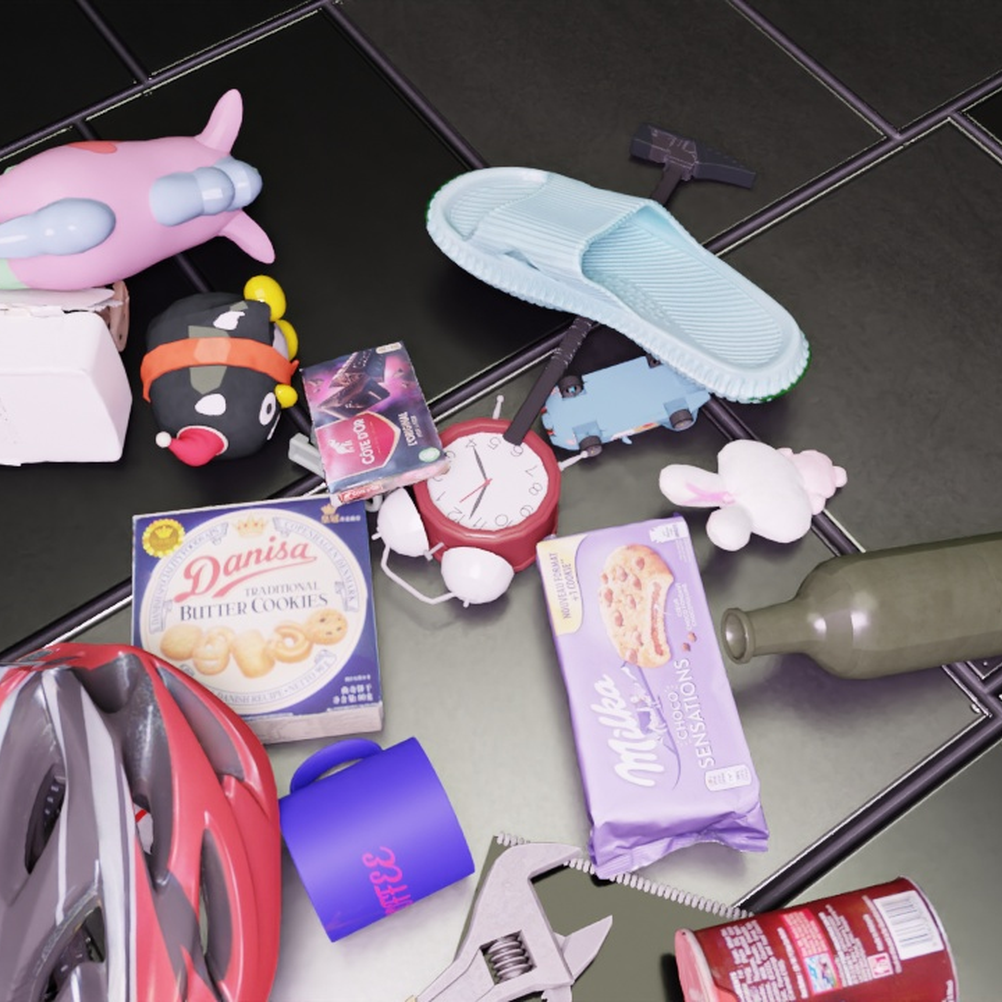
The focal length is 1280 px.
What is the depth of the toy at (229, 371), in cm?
82.0
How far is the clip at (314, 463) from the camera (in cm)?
82.5
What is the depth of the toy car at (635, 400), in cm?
84.5
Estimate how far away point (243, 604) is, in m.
0.745
